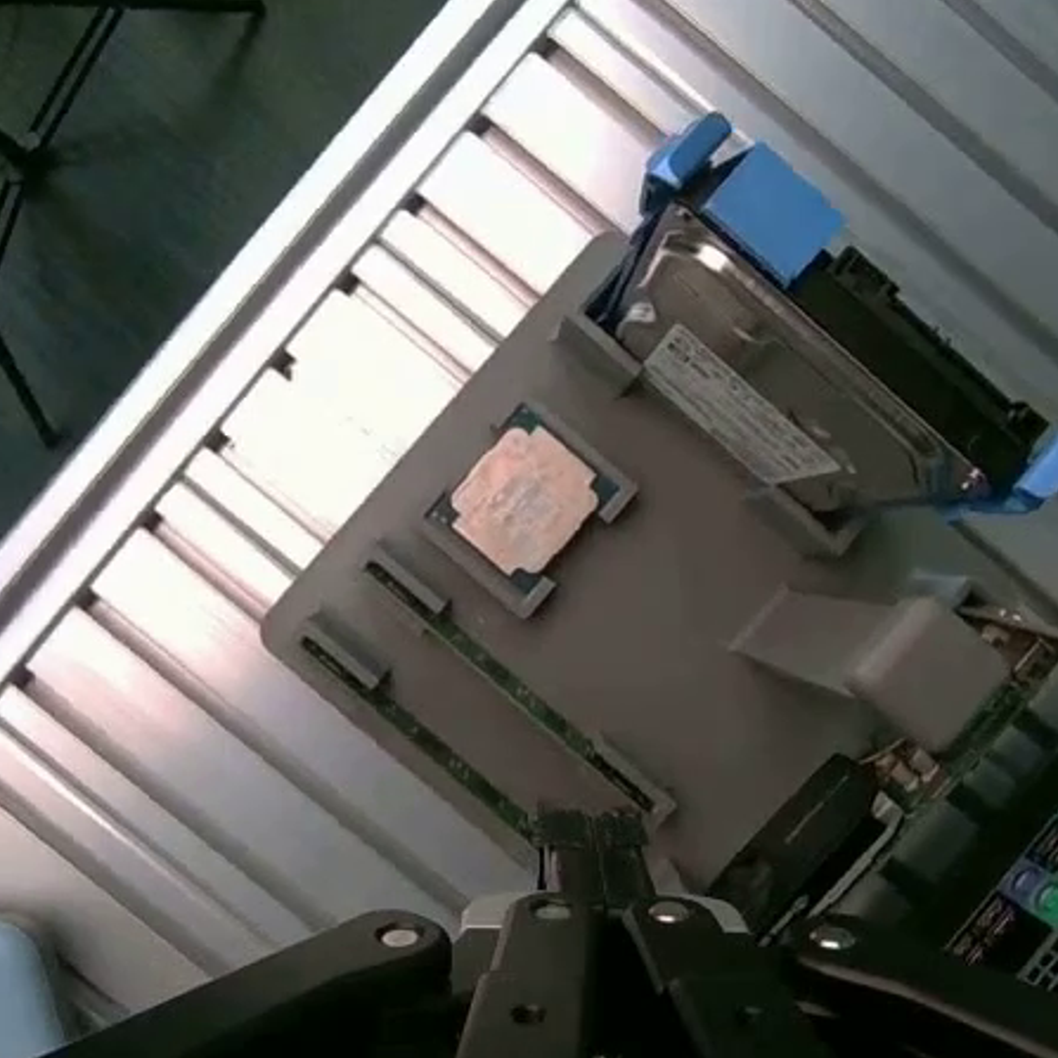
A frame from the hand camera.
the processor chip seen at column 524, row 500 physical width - 4.4 cm.
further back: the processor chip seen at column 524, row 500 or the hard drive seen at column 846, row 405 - The processor chip.
